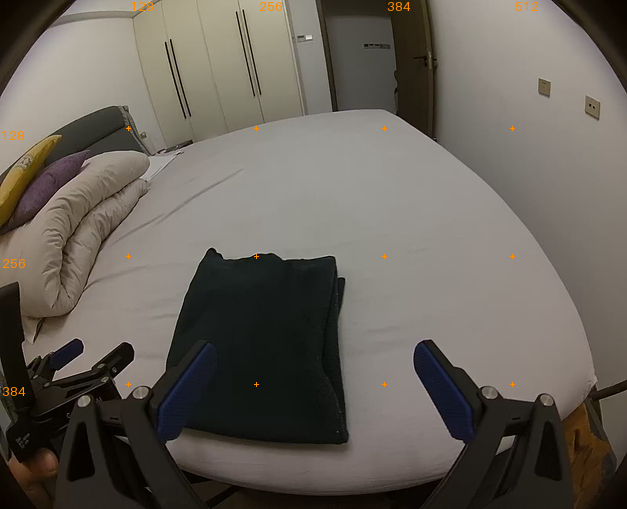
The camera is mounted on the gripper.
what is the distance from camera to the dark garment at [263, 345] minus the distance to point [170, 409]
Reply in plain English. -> Close to 22.1 centimetres.
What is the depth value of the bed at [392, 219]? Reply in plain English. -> Somewhere near 45.3 centimetres.
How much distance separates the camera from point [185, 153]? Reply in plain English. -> It's roughly 127.3 centimetres from the lens.
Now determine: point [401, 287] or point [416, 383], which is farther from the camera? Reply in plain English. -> Point [401, 287].
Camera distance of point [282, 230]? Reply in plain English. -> Estimated at 47.8 centimetres.
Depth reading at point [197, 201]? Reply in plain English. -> Depth: 66.6 centimetres.
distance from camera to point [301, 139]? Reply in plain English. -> About 92.1 centimetres.
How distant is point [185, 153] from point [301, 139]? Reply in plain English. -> 88.8 centimetres or so.
